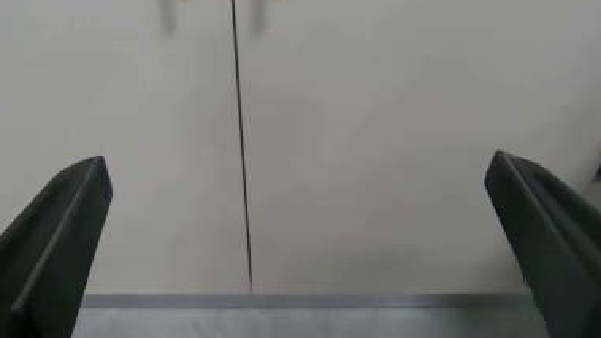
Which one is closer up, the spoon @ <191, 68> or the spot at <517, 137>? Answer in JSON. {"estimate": null}
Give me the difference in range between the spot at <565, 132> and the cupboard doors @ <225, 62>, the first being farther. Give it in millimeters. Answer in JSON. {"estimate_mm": 81}
